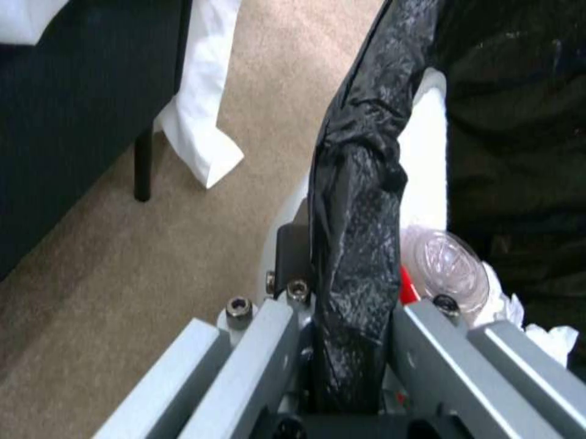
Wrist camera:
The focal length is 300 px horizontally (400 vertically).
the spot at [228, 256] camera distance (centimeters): 53.0
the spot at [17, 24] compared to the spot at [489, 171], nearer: spot at [17, 24]
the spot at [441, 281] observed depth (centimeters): 17.1
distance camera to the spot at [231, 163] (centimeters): 59.2
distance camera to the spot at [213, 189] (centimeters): 56.1
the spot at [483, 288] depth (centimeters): 17.0
